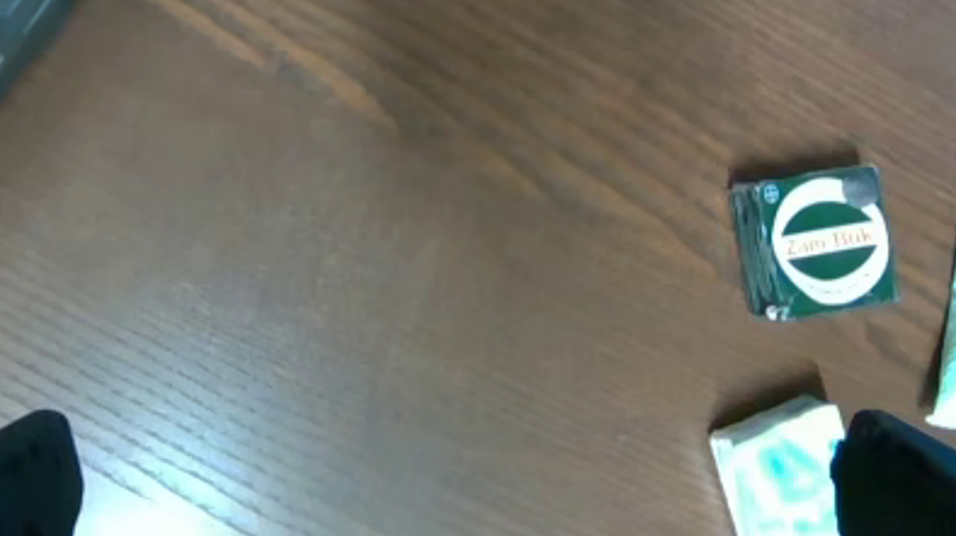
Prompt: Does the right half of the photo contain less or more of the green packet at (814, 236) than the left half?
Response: more

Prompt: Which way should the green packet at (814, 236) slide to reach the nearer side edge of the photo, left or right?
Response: right

